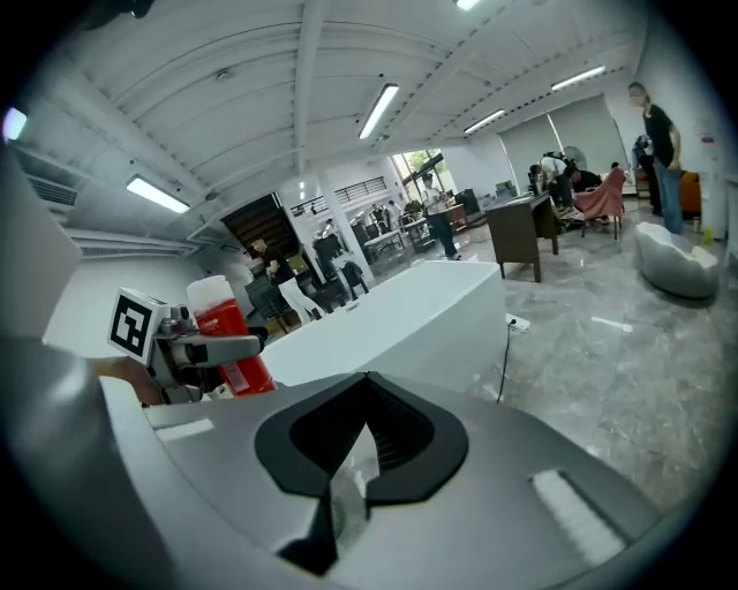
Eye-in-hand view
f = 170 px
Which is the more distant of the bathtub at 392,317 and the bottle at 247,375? the bathtub
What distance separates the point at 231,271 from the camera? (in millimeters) 4203 millimeters
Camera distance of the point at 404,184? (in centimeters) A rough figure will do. 538 centimeters
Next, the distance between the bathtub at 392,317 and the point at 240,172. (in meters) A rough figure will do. 2.99 meters
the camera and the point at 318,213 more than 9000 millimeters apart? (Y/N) N
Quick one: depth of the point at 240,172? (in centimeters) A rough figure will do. 200 centimeters
